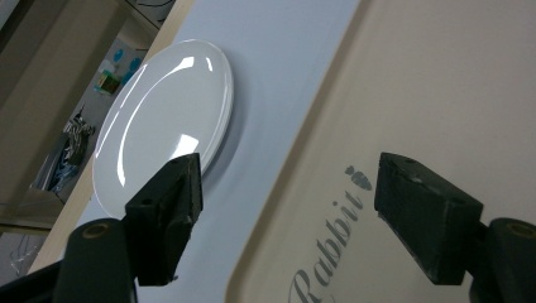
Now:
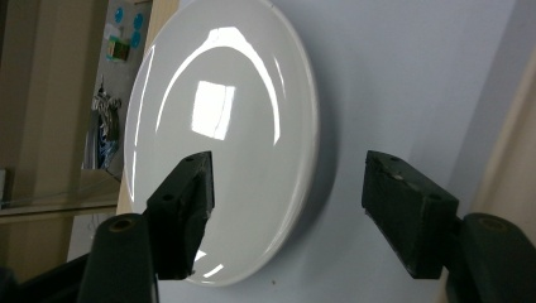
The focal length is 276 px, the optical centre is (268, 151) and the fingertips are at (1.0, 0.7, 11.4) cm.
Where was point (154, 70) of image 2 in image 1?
[138, 84]
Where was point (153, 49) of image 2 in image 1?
[144, 67]
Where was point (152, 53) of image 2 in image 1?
[142, 70]
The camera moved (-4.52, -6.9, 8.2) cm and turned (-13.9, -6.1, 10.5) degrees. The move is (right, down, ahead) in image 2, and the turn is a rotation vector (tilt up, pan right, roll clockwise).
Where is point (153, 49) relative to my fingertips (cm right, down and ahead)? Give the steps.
In image 1: (144, 67)
Lens distortion: small
Without the rotation = (144, 67) rotated by (13.9, 6.1, -10.5) degrees = (148, 17)
Parallax in y = 17 - 49 = -32 px
Pixels from centre = 17 - 151 = -134 px
Depth = (focal length * move down - pixels from centre * move ahead) / parallax = (276 * (-6.9) - (-134) * 8.2) / (-32) = (-1904.4 - (-1098.8)) / (-32) = -805.6 / (-32) = 25.2 cm
Right of the camera ≈ -10.6 cm
Down from the camera ≈ -9.5 cm
From the fingertips = (right, down, depth) - fingertips = (-10.6, -9.5, 25.2) - (1.0, 0.7, 11.4) = (-11.6, -10.2, 13.8) cm
Between the fingers? no
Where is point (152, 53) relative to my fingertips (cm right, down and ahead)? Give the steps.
In image 1: (142, 70)
Lens distortion: small
Without the rotation = (142, 70) rotated by (13.9, 6.1, -10.5) degrees = (147, 21)
Parallax in y = 21 - 53 = -32 px
Pixels from centre = 21 - 151 = -130 px
Depth = (focal length * move down - pixels from centre * move ahead) / parallax = (276 * (-6.9) - (-130) * 8.2) / (-32) = (-1904.4 - (-1066)) / (-32) = -838.4 / (-32) = 26.2 cm
Right of the camera ≈ -11.1 cm
Down from the camera ≈ -9.4 cm
From the fingertips = (right, down, depth) - fingertips = (-11.1, -9.4, 26.2) - (1.0, 0.7, 11.4) = (-12.1, -10.1, 14.8) cm
Between the fingers? no
